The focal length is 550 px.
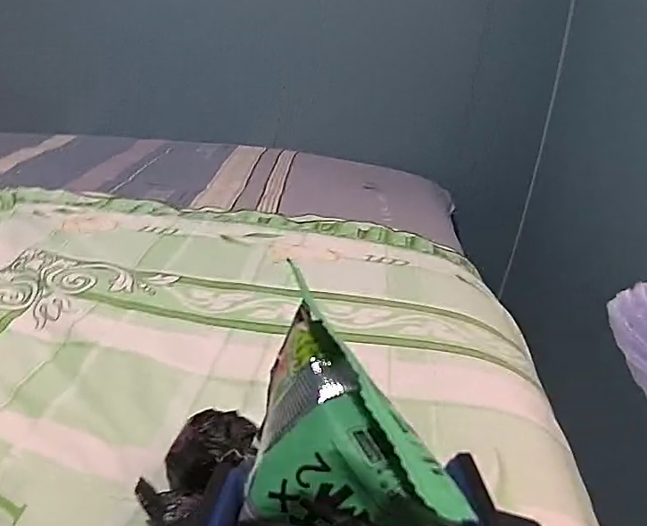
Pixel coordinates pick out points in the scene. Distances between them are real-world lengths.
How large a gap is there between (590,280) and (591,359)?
0.660ft

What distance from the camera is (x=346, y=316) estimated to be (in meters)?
0.630

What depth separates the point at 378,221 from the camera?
1.157m

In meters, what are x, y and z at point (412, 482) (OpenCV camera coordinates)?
(0.015, 0.038, 0.089)

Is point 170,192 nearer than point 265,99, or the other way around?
point 170,192

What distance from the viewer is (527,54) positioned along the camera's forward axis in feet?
5.309

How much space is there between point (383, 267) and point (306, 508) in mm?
679

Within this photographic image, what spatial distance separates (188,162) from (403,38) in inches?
30.60

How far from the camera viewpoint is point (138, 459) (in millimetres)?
394

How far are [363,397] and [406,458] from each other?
0.052 feet

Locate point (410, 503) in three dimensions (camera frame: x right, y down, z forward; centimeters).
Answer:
(1.5, 4.1, 8.8)

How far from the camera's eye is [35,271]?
0.663 meters

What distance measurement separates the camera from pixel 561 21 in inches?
61.50

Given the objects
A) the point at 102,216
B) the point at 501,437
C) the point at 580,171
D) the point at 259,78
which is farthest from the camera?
the point at 259,78

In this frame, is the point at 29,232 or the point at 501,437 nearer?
the point at 501,437

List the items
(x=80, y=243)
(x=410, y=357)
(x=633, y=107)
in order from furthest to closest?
1. (x=633, y=107)
2. (x=80, y=243)
3. (x=410, y=357)

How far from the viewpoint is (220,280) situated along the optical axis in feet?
2.289

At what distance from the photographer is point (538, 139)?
67.37 inches

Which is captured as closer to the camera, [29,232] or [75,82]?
[29,232]

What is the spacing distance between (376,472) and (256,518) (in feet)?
0.098

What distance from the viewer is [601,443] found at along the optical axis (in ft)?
3.271

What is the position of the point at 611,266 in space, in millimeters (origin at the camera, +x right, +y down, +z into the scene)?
(651, -8, 1124)

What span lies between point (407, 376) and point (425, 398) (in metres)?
0.039
